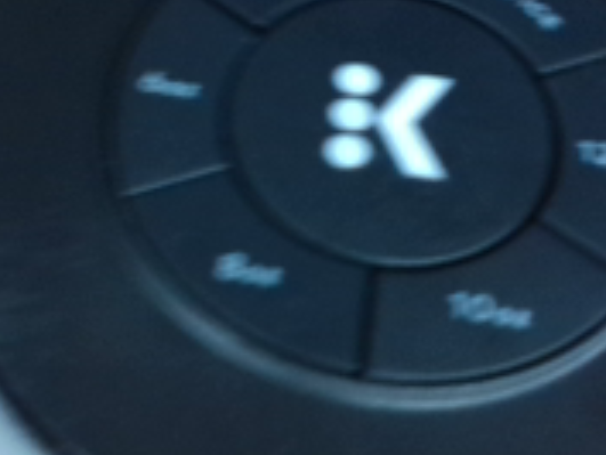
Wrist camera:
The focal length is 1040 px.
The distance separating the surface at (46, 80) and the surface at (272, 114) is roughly 0.03 m.
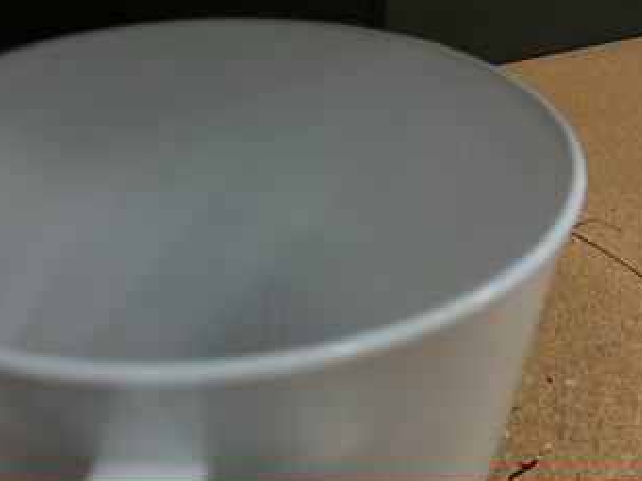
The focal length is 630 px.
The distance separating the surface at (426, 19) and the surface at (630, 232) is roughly 0.25 m.
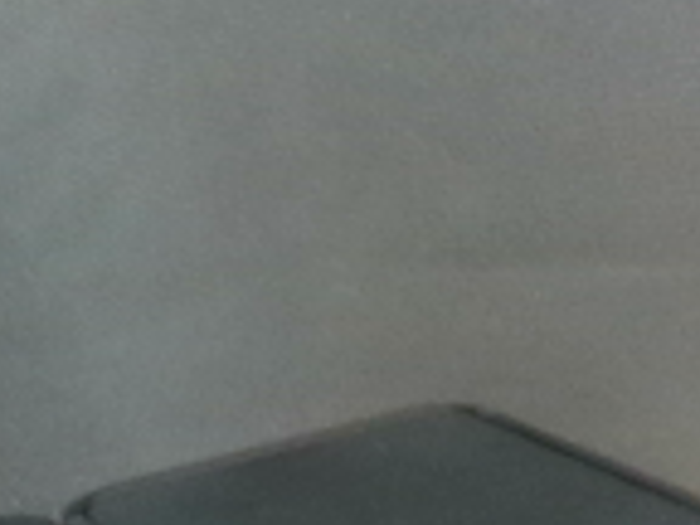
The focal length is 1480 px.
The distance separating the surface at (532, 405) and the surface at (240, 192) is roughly 0.13 m.
